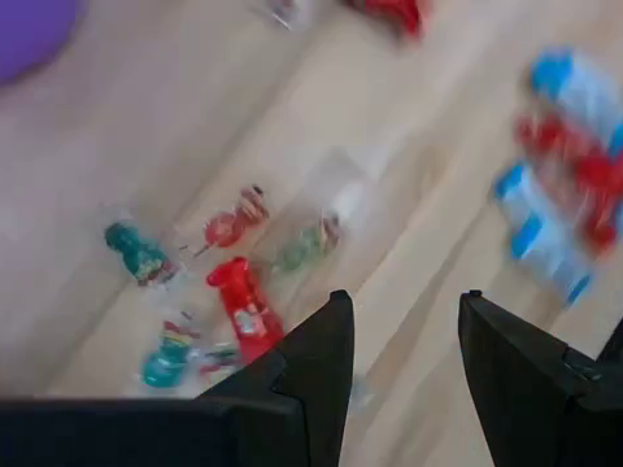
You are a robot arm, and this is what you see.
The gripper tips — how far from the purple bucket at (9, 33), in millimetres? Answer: 297
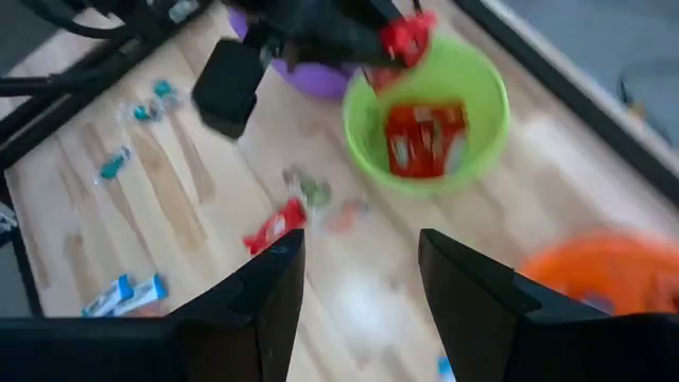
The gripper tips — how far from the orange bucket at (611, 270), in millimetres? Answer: 284
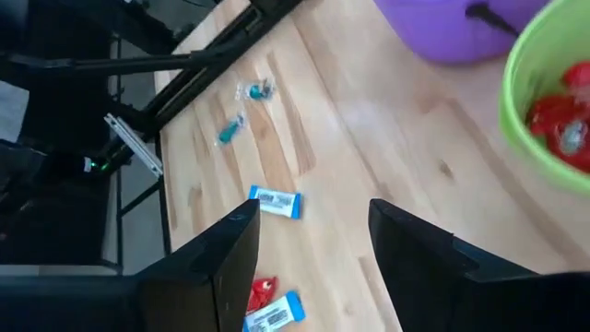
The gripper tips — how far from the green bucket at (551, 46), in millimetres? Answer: 230
